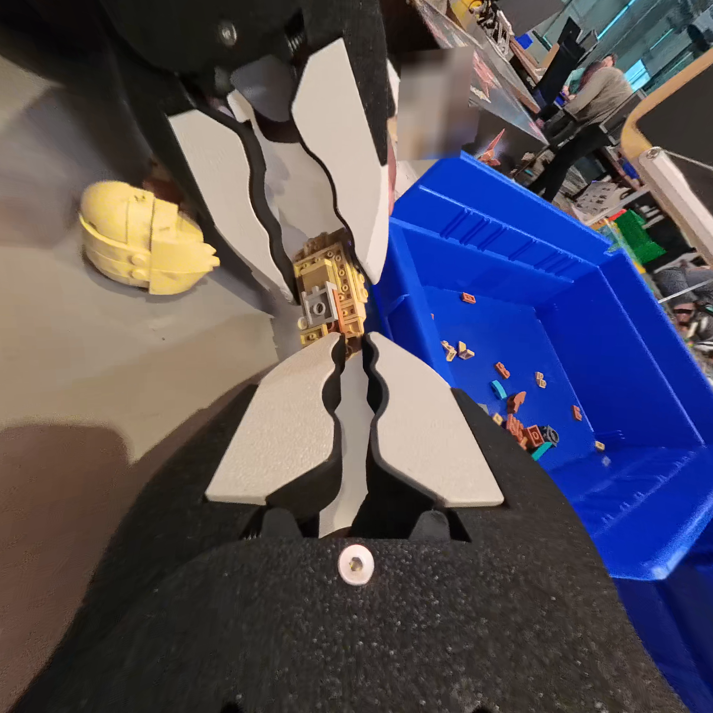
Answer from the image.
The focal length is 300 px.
[request] At what distance from the camera does the surface at x=652, y=637 appear?
[reply] The depth is 191 millimeters.
[request] Nearer to camera: the surface at x=643, y=84, or the grey plate seen at x=318, y=306?
[reply] the grey plate seen at x=318, y=306
[request] How far away from the viewer does the pale yellow domed model seen at x=143, y=238 sit?
[reply] It's about 122 millimeters away.
[request] Does the gap between the lens and the surface at x=541, y=489 exceed 40 millimeters? True or false?
[reply] true
[request] Say which is more distant from the camera: the surface at x=456, y=401 or the surface at x=572, y=158.
[reply] The surface at x=572, y=158, it's more distant.
[request] Is it the surface at x=497, y=232 or the surface at x=493, y=426 that's closer to the camera?
[reply] The surface at x=493, y=426 is closest.
[request] Report the point-to-point distance between the grey plate seen at x=318, y=306 and the pale yellow domed model seen at x=143, y=238.
[reply] Just about 77 millimeters.
